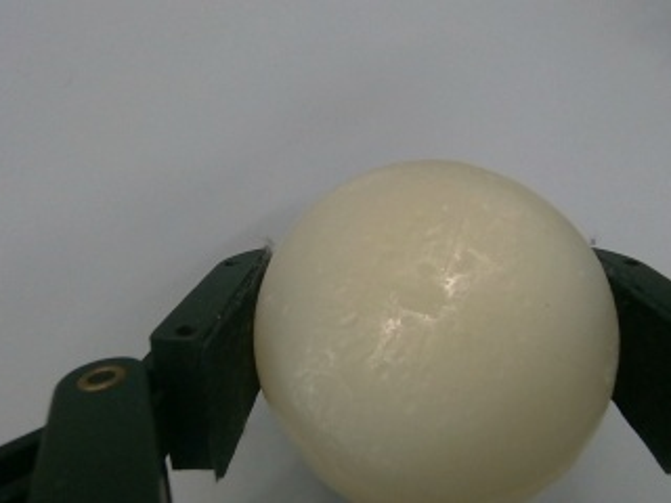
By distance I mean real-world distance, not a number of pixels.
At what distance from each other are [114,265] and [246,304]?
0.086m

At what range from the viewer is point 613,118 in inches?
6.39

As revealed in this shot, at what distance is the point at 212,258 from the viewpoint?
14.8cm

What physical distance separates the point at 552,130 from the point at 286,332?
0.136 meters

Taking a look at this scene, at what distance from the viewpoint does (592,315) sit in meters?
0.070

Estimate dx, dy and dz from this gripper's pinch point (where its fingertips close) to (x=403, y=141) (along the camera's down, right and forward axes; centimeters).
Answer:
(-4.7, 0.5, 5.2)

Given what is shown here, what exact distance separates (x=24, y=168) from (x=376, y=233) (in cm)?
15.1

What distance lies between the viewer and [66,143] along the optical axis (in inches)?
6.83

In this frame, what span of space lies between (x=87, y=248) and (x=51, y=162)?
40 millimetres

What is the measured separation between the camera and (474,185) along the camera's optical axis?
7.9 cm

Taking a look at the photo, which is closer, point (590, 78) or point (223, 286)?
point (223, 286)

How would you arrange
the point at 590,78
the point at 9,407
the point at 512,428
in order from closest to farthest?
1. the point at 512,428
2. the point at 9,407
3. the point at 590,78

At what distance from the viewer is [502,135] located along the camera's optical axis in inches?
6.39

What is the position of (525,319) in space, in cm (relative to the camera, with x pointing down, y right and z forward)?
(1.1, 2.9, 6.8)

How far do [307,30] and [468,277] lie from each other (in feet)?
0.520

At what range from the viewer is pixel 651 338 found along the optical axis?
0.071 m

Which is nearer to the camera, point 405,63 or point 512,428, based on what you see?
point 512,428

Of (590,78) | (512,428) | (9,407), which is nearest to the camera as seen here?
(512,428)

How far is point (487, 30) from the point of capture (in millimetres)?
186

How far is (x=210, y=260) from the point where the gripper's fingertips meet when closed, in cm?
6.9

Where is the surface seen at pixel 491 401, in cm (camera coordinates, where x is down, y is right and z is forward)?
(2.2, 2.3, 6.5)

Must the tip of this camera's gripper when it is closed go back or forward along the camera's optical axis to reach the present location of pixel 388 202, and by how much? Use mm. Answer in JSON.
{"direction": "back", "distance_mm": 33}

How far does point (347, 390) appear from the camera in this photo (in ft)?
0.226

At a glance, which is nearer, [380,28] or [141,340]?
[141,340]

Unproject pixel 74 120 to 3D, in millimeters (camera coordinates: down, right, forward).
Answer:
(-49, -97, 178)

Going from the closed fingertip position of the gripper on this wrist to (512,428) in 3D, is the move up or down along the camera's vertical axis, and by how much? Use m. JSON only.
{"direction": "down", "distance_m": 0.019}
